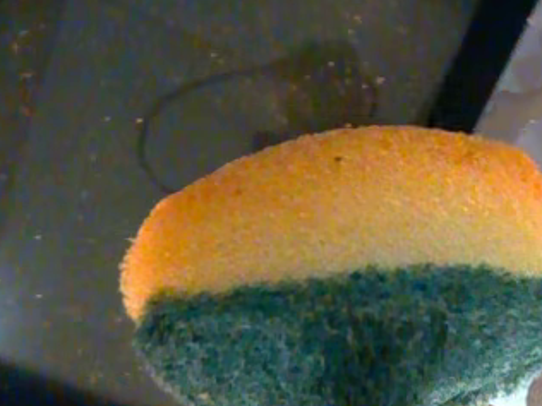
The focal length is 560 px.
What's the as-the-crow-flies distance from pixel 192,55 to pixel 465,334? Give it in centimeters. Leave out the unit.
17.0

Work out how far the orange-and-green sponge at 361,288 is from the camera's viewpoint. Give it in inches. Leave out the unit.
2.5

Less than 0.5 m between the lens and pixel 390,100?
yes

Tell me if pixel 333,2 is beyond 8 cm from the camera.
yes

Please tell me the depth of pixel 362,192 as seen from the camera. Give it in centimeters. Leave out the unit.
7.0

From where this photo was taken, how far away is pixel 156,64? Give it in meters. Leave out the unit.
0.214

